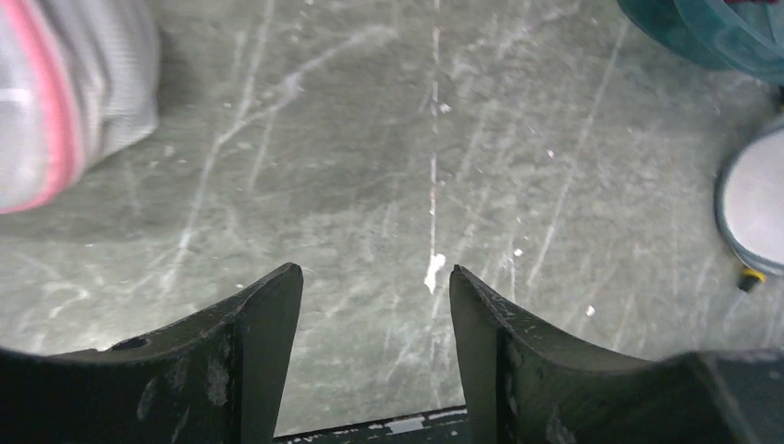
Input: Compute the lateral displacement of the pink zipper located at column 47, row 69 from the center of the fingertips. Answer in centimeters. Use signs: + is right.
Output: -13.1
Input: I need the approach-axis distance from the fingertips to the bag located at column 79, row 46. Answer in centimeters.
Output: 8.4
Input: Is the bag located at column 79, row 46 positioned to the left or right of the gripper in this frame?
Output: left
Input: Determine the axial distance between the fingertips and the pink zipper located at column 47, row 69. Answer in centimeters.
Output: 6.5
